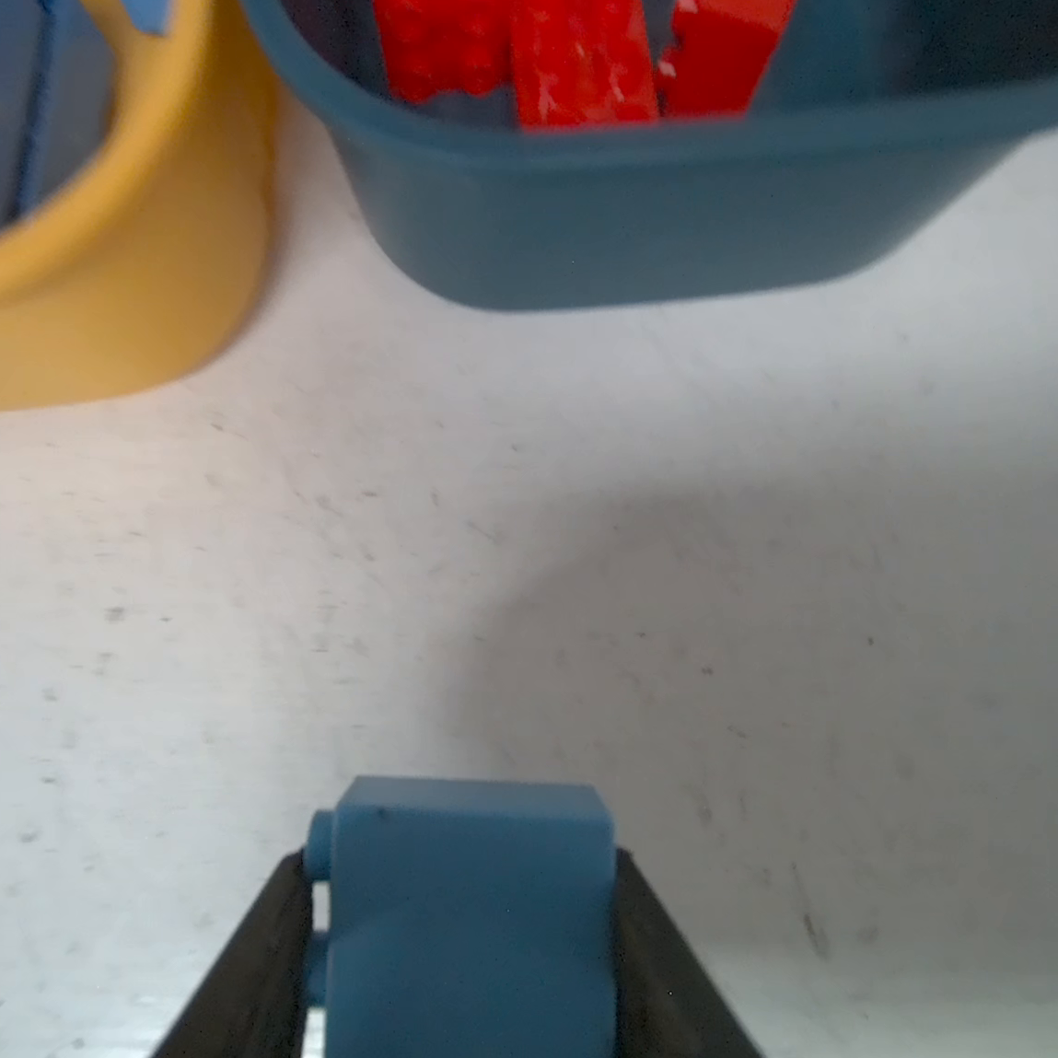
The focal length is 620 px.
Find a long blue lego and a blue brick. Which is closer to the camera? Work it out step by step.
Long blue lego: pixel (74, 86), depth ≈ 15.4 cm
Blue brick: pixel (472, 872), depth ≈ 8.2 cm
Compare the depths: 8.2 < 15.4
Closer: blue brick
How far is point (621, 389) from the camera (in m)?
0.15
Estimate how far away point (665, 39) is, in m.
0.17
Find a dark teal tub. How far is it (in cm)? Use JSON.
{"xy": [877, 51], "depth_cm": 16.0}
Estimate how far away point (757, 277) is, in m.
0.14
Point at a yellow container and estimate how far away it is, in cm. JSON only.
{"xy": [110, 289], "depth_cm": 10.9}
